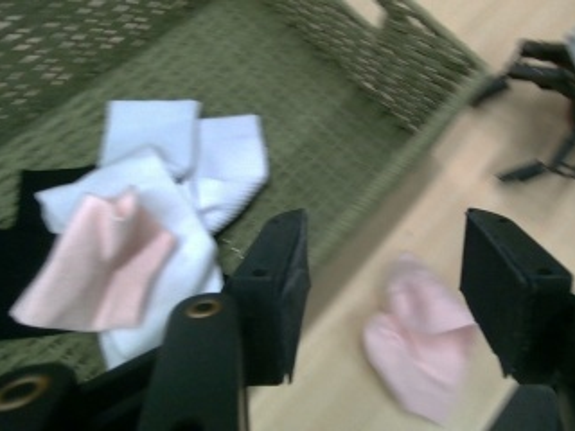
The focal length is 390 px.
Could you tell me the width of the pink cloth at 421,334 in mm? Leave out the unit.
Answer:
82
